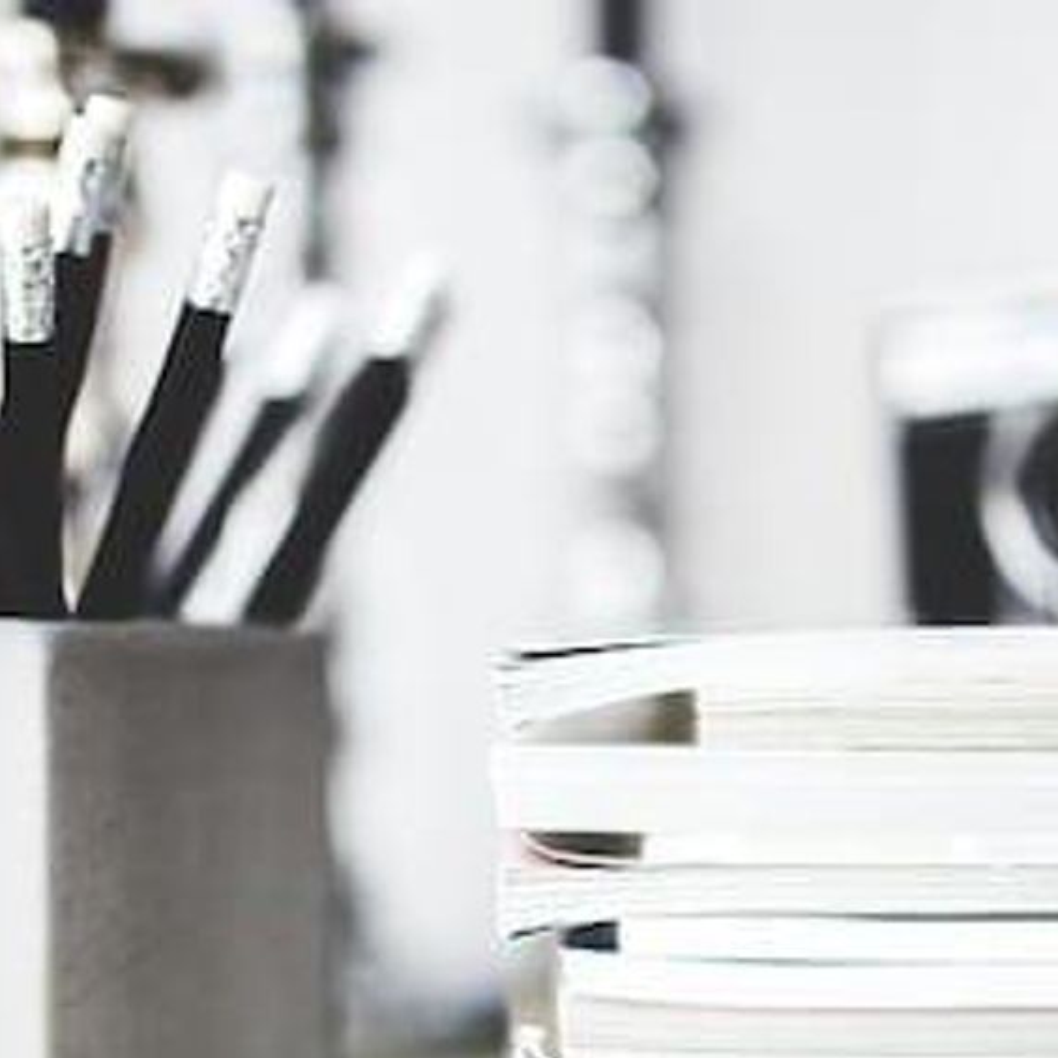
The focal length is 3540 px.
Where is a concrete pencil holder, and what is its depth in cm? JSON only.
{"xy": [49, 978], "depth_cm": 47.3}
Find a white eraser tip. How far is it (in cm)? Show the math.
Position in the image: (231, 240)
Endpoints: (208, 311), (251, 173)
Span in the image = √((251 − 208)² + (311 − 173)²) = 145 px
Physical span ≈ 2.0 cm
Depth = focal length × physical span ÷ span in the image = 3540 × 2.0 ÷ 145 = 48.8 cm
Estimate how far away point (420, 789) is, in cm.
87.4
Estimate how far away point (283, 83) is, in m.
0.727
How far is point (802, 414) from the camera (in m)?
0.878
